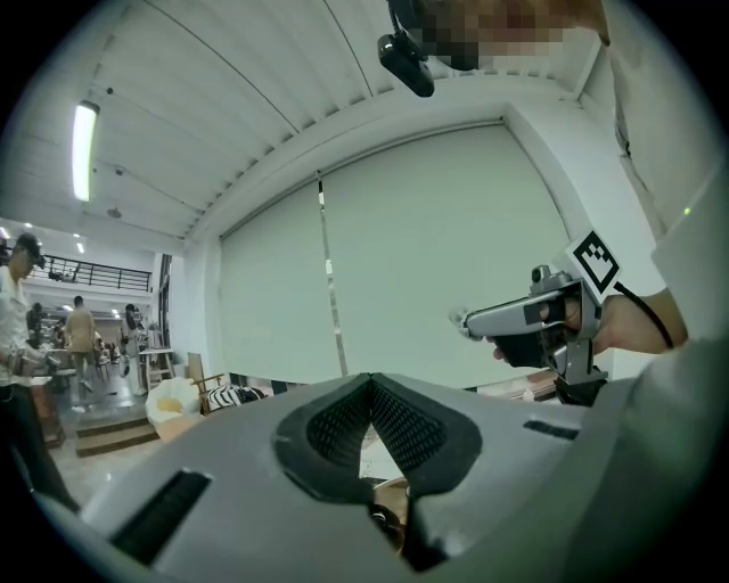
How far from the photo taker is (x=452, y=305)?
0.998 m

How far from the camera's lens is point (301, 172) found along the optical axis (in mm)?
1422

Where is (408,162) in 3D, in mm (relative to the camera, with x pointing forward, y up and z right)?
(1178, 1031, 342)

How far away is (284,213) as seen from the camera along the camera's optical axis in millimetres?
1560

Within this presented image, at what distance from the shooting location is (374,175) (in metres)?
1.265

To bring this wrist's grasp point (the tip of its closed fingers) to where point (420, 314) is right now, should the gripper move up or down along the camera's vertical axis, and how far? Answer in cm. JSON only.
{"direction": "down", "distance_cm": 10.5}

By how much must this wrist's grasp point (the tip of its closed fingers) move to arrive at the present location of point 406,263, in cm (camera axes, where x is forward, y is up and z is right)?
(101.1, 23.0, 26.0)

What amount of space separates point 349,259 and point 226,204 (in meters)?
1.714

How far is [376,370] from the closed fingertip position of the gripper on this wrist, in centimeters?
112.8

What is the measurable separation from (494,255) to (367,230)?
0.892 meters

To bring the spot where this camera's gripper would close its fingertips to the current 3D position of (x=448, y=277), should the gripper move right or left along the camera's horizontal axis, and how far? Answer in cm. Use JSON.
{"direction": "right", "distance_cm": 51.3}

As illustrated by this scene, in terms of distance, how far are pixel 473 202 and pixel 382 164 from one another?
2.599ft

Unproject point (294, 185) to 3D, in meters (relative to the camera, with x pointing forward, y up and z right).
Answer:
(1.526, 1.076, -0.728)

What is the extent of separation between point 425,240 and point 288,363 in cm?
147.5

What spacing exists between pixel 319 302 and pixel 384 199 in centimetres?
93.4

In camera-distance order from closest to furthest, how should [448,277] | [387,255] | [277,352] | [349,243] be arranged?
[448,277]
[387,255]
[349,243]
[277,352]

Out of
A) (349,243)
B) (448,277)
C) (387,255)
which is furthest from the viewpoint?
(349,243)

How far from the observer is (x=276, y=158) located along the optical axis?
131.2 centimetres

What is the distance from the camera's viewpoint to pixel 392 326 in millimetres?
1113

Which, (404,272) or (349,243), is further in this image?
(349,243)

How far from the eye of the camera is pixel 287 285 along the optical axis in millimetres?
1439

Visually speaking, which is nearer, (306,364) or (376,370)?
(376,370)

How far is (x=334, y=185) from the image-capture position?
1387 mm

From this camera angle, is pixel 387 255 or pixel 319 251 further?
pixel 319 251

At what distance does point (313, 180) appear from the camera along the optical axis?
146.6 centimetres

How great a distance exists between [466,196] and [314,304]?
4.536 ft

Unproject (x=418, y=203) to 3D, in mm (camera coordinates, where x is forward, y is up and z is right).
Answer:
(1127, 623, 378)
